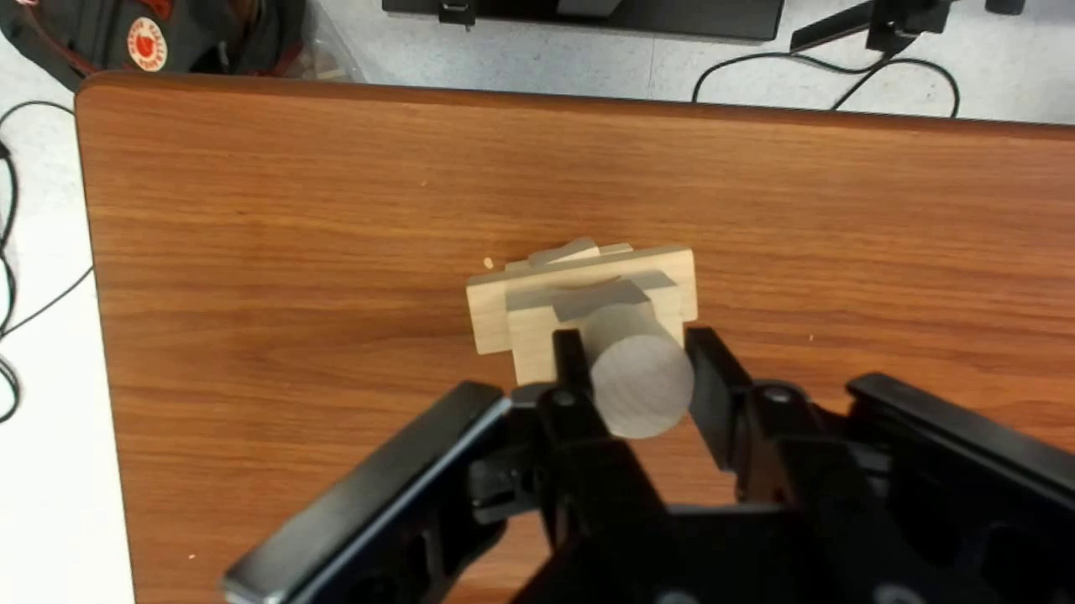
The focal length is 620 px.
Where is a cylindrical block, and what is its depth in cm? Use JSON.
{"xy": [640, 363], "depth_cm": 15.6}
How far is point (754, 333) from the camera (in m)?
0.311
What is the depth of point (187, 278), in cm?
29.7
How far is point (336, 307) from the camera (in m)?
0.303
